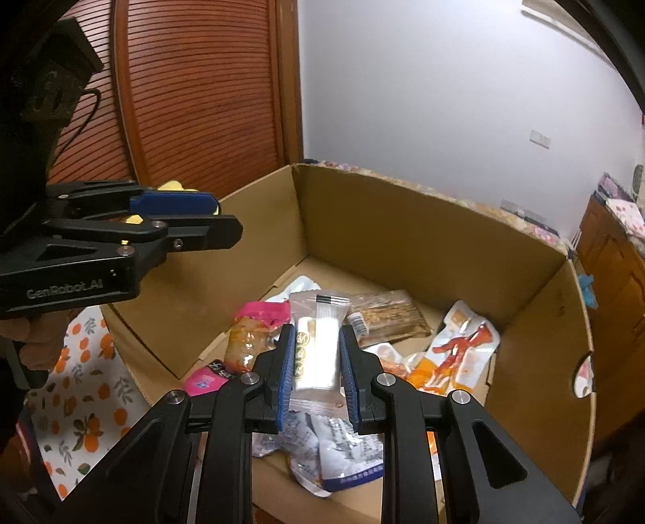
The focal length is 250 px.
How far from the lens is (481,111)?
1175 mm

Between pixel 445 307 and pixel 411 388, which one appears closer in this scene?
pixel 411 388

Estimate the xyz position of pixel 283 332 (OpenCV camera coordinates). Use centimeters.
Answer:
(-1.5, 2.9, 10.9)

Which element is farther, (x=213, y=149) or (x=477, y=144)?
(x=477, y=144)

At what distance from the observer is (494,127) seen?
1.189m

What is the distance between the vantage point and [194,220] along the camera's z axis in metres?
0.111

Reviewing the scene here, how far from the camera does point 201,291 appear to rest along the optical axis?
0.679 feet

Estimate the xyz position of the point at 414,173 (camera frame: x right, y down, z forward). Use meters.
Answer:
(0.788, -0.749, 1.782)

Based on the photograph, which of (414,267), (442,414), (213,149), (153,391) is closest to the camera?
(442,414)

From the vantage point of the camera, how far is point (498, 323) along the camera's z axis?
0.213 m

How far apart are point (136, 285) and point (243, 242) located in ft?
0.545

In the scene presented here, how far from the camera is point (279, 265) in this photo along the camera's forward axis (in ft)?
0.946

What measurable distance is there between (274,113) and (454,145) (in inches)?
51.40

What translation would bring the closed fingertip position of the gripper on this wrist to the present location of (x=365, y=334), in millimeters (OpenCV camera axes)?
(40, 20, 70)

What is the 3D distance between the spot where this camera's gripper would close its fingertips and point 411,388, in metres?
0.065

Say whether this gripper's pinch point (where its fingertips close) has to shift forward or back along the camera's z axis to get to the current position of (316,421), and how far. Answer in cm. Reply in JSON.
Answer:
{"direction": "forward", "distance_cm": 3.1}

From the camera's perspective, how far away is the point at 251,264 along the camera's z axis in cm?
25.1

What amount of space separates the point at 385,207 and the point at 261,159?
0.982 m

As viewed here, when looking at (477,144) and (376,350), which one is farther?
(477,144)

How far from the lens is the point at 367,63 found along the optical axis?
1.364 meters

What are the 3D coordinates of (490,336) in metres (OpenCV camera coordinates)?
(0.183, 0.072, 0.207)

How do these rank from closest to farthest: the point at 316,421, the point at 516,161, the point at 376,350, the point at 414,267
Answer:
the point at 316,421, the point at 376,350, the point at 414,267, the point at 516,161

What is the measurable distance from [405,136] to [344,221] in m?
1.781

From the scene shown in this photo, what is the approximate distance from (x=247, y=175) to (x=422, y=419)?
3.646 feet

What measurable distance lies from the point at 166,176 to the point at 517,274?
35.84 inches

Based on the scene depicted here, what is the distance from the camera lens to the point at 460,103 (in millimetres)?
1228

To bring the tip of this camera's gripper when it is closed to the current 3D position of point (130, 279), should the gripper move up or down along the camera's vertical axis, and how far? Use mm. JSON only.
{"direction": "up", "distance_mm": 32}
